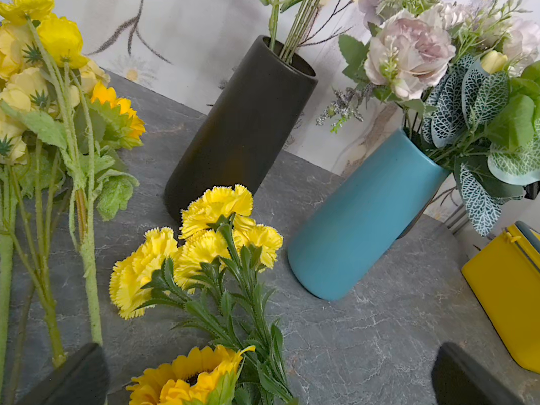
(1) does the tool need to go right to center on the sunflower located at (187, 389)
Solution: no
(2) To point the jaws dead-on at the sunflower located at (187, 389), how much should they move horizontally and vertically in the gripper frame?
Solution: 0.051 m to the left, 0.130 m down
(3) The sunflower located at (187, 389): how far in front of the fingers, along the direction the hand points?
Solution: around 0.073 m
